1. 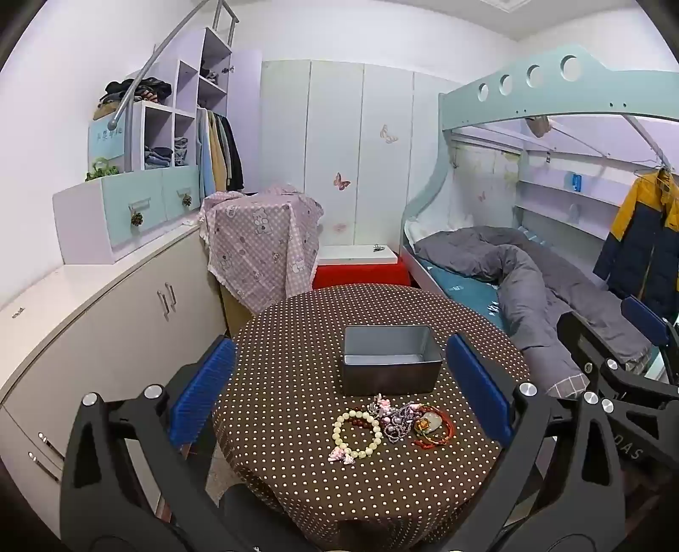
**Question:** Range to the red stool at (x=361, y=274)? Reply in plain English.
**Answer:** That's 1.76 m.

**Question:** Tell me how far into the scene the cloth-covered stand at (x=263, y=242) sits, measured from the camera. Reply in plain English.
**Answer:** I'd estimate 1.24 m.

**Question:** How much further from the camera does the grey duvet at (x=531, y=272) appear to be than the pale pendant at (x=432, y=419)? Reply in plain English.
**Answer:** Around 0.67 m deeper.

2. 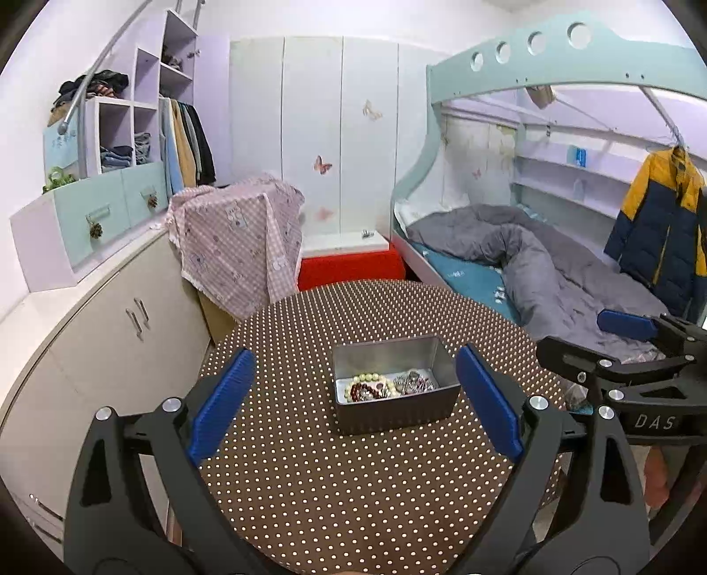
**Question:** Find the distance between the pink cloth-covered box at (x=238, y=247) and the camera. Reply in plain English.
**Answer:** Approximately 1.11 m.

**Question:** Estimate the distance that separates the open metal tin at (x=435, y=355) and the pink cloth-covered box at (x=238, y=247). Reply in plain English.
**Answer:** Close to 1.00 m.

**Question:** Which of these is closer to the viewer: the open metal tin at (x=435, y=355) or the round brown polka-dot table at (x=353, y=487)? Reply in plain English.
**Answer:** Looks like the round brown polka-dot table.

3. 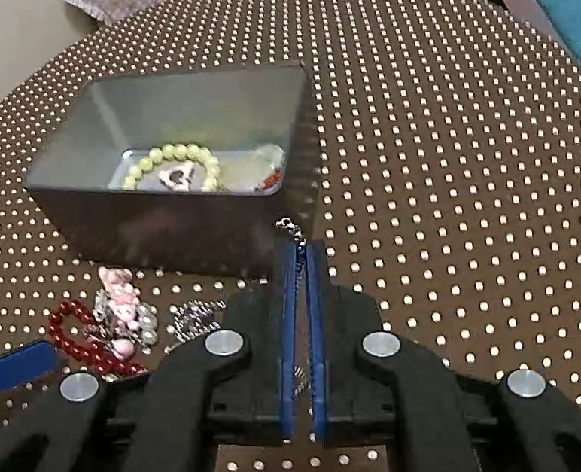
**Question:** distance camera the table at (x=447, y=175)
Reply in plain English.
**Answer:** Its depth is about 0.26 m.

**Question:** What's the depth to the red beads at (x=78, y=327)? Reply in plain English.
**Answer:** Maybe 0.24 m.

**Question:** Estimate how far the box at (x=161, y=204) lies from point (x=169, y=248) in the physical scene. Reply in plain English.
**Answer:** Estimated: 0.04 m.

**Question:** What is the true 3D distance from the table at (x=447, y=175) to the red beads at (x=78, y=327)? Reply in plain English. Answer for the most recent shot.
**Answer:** Best guess: 0.23 m.

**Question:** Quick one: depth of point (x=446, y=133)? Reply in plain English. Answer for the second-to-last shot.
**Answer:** It's roughly 1.75 m from the lens.

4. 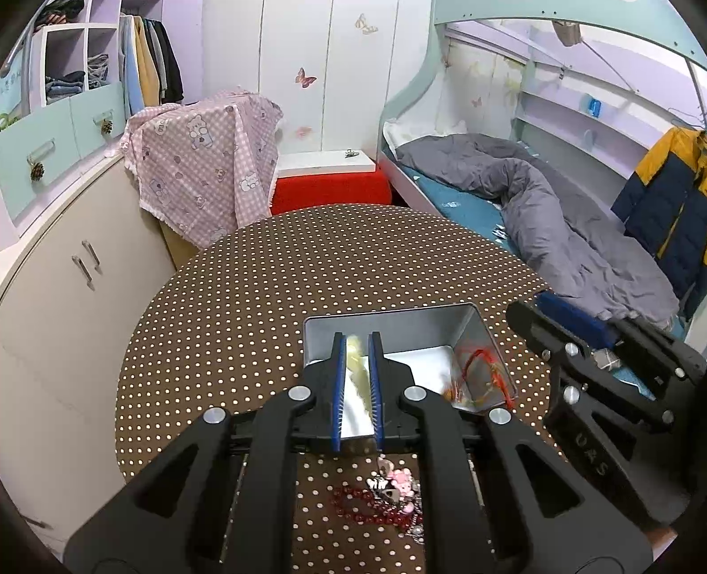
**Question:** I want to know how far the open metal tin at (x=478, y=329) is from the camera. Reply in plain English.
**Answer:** Somewhere near 0.21 m.

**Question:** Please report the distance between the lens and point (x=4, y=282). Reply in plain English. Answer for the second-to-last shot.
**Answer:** 0.26 m from the camera.

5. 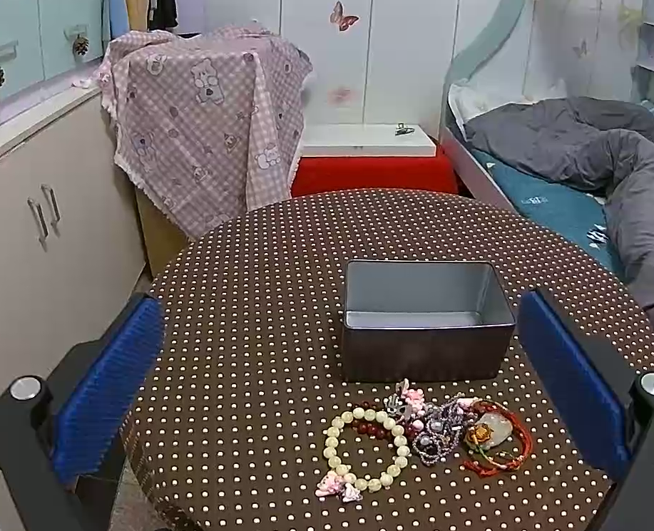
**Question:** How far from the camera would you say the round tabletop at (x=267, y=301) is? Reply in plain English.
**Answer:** Close to 0.46 m.

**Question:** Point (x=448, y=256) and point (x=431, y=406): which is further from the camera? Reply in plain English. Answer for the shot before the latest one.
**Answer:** Farther: point (x=448, y=256)

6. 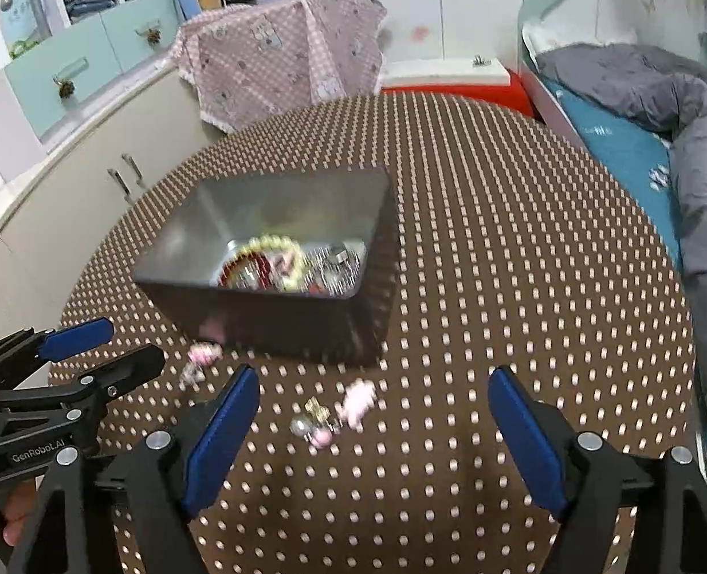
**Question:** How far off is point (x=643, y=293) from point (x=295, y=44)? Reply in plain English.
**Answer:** Around 1.06 m.

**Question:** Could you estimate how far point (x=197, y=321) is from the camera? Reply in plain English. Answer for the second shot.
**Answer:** Somewhere near 1.20 m.

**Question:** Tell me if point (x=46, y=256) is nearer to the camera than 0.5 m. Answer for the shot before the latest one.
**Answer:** no

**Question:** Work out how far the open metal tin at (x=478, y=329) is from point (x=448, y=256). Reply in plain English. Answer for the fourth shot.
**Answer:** About 0.18 m, straight-line.

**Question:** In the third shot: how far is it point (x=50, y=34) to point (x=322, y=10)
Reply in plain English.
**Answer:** It's about 0.96 m.

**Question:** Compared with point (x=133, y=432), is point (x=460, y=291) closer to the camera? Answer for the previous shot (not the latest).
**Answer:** no

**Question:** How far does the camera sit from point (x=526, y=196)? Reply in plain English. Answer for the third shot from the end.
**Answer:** 0.84 m, roughly.

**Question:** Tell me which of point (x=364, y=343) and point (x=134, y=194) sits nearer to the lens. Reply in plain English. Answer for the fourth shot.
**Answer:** That would be point (x=364, y=343).

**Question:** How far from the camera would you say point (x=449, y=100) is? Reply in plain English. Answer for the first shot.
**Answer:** It's roughly 1.53 m from the lens.

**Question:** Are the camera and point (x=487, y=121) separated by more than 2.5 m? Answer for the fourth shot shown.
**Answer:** no

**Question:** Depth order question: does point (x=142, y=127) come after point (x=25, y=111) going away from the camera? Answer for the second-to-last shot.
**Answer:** yes

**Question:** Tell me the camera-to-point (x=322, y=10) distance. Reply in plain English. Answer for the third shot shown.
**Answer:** Estimated at 0.39 m.

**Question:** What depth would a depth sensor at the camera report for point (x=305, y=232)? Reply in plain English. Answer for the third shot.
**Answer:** The camera is 0.23 m from point (x=305, y=232).

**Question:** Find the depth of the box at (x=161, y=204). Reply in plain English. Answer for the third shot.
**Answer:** 0.20 m.

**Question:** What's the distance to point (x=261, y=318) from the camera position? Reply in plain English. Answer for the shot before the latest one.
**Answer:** About 0.44 m.

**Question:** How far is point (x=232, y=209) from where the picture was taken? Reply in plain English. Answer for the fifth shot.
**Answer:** 1.30 m from the camera.

